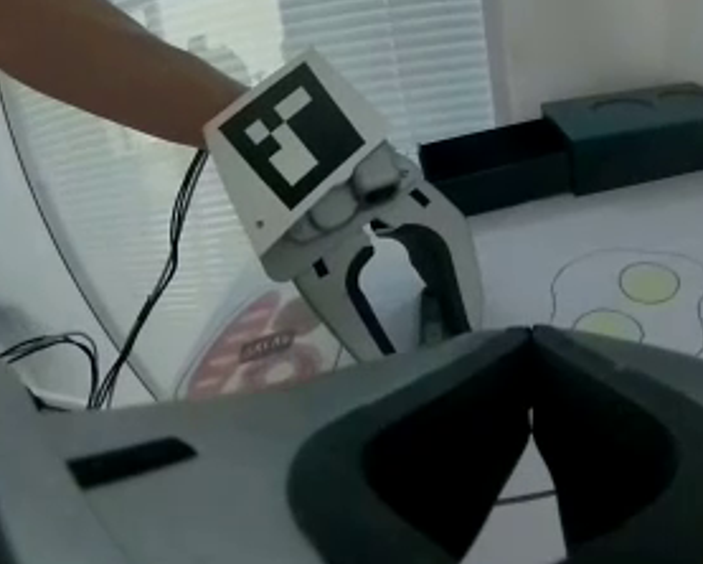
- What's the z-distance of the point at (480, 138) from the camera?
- The depth is 42.7 cm.
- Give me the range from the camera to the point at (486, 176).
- The depth is 34.3 cm.
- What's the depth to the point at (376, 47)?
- The camera is 53.2 cm from the point at (376, 47).
